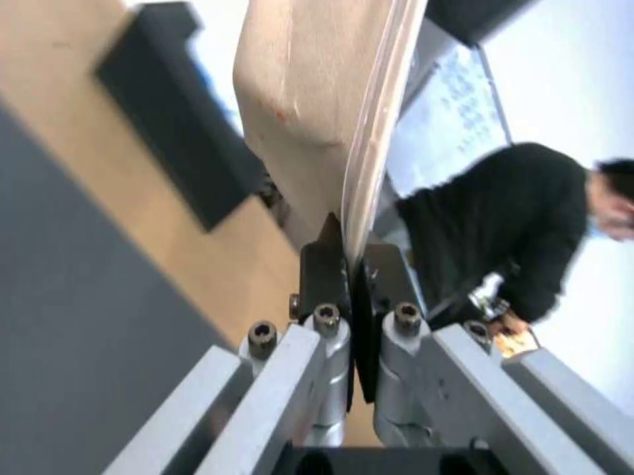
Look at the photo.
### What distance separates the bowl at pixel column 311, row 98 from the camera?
14.6 centimetres

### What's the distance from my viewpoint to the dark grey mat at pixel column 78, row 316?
25.8 centimetres

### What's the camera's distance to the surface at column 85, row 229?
29.1 centimetres

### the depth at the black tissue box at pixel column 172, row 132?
36.5 centimetres

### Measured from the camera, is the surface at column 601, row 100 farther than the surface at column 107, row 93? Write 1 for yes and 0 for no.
1

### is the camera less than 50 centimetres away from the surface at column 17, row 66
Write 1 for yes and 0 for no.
1

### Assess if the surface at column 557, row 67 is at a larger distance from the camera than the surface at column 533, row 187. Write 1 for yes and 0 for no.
1

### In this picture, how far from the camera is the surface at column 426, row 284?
110.1 centimetres

